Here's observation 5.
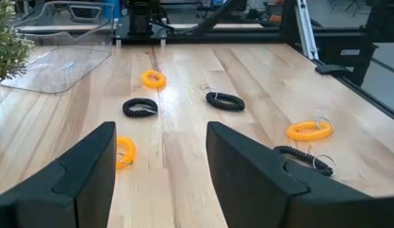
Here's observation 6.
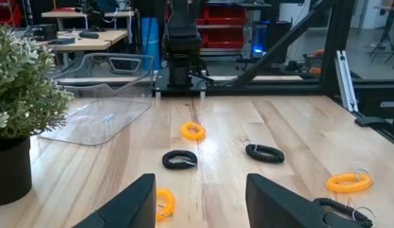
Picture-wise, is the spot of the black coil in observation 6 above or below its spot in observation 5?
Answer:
below
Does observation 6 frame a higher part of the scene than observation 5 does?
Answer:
yes
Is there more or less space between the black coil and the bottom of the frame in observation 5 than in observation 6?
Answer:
more
